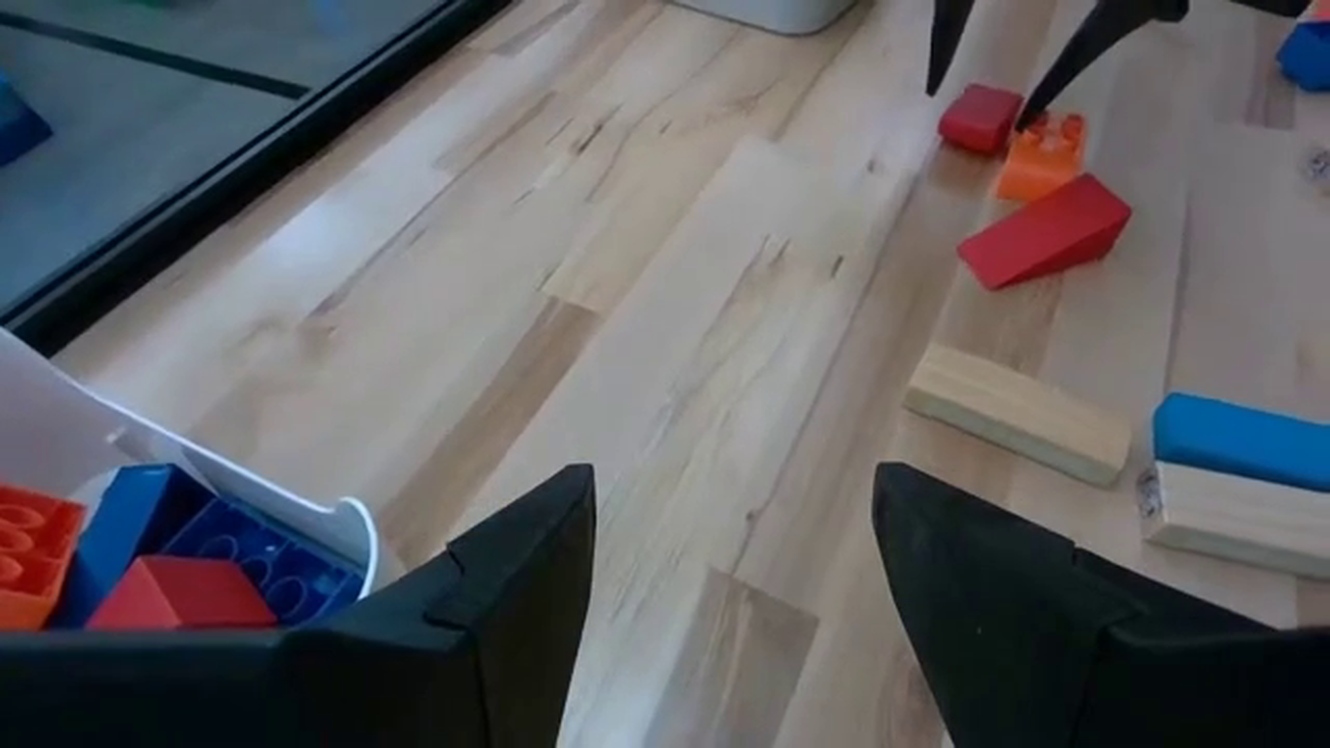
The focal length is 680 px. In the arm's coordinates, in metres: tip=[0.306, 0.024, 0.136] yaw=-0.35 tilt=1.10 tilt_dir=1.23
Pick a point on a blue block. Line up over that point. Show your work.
Blue block: pixel (1220, 437)
Going straight down, the gripper lands at: (719, 724)
Error right in the image ≈ 0.175 m
Error up in the image ≈ 0.080 m
Image right, in the arm's axes = (cos(yaw), sin(yaw)) = (cos(-0.35), sin(-0.35)) = (0.939, -0.343)
Image up, in the arm's axes = (-sin(yaw), cos(yaw)) = (0.343, 0.939)
Move = error right × image right + error up × image up = 0.175 × (0.939, -0.343) + 0.080 × (0.343, 0.939) = (0.192, 0.015) m
New position = tip + move = (0.306, 0.024) + (0.192, 0.015) = (0.498, 0.039) m
Length of the move = √(0.192² + 0.015²) = 0.193 m
Lined up before moving (within 0.02 m)? 0.193 ≥ 0.02, so no
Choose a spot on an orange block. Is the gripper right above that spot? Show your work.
Orange block: pixel (1046, 156)
Going straight down, the gripper lands at: (719, 724)
Error right in the image ≈ 0.166 m
Error up in the image ≈ 0.232 m
Image right, in the arm's axes = (cos(yaw), sin(yaw)) = (cos(-0.35), sin(-0.35)) = (0.939, -0.343)
Image up, in the arm's axes = (-sin(yaw), cos(yaw)) = (0.343, 0.939)
Move = error right × image right + error up × image up = 0.166 × (0.939, -0.343) + 0.232 × (0.343, 0.939) = (0.235, 0.161) m
New position = tip + move = (0.306, 0.024) + (0.235, 0.161) = (0.541, 0.185) m
Length of the move = √(0.235² + 0.161²) = 0.285 m
Lined up (within 0.02 m)? 0.285 ≥ 0.02, so no
